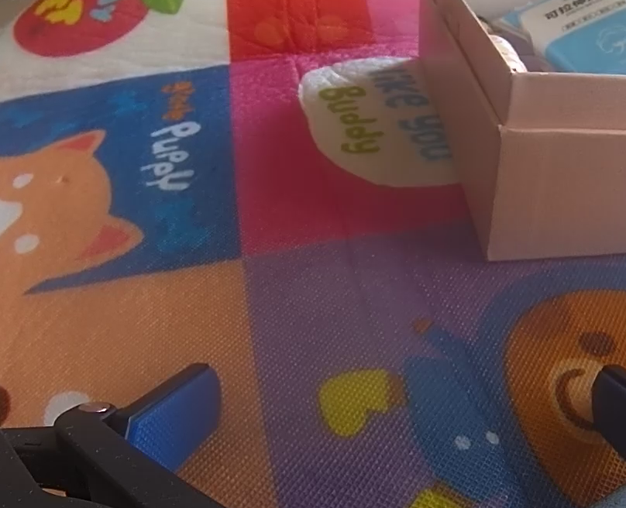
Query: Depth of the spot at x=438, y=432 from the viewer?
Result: 14.3 cm
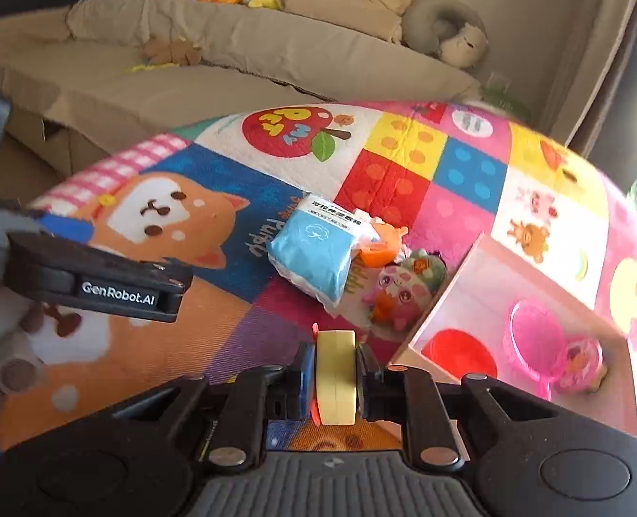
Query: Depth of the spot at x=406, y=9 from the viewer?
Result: 102.1 cm
